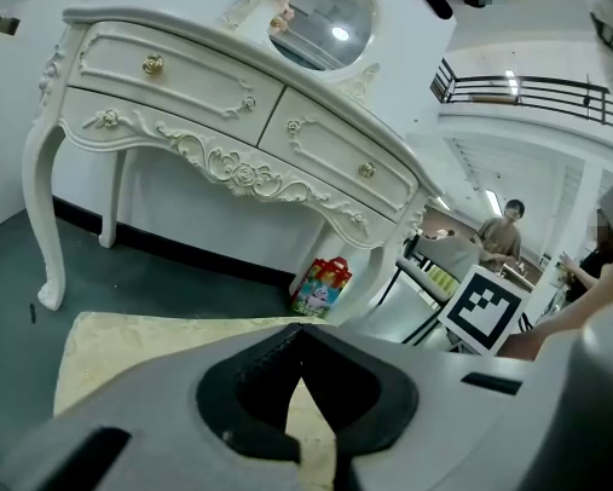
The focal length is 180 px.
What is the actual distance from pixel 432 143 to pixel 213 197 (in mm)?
4241

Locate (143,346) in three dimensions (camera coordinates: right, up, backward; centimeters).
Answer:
(-14.4, -9.4, -11.8)

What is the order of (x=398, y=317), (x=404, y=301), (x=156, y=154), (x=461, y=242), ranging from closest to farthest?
(x=156, y=154)
(x=461, y=242)
(x=398, y=317)
(x=404, y=301)

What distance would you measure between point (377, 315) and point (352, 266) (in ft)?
2.19

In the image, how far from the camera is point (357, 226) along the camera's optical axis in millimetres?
401

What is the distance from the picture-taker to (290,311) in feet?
2.90

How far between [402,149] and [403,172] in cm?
5.5

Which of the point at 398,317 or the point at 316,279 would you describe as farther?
the point at 398,317

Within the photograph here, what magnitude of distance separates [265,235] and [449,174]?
523.2 cm

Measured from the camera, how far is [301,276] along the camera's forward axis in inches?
35.30

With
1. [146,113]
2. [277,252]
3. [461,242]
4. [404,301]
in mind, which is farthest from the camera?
[404,301]

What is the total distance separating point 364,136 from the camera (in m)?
0.31

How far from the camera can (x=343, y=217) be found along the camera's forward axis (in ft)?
1.26

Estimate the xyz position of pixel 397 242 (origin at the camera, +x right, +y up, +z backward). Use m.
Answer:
(0.261, 0.007, -0.499)

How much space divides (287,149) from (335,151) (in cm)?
9.1

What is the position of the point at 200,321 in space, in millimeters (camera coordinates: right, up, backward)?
(-120, -88, -183)

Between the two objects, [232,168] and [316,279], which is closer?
[232,168]

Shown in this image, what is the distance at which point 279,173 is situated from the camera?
0.31 meters

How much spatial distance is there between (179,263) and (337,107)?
87.3 cm

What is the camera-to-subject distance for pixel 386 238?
47.2cm

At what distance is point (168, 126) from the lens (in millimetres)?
207

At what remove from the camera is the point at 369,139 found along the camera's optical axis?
314 millimetres

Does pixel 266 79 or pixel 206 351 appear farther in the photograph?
pixel 266 79
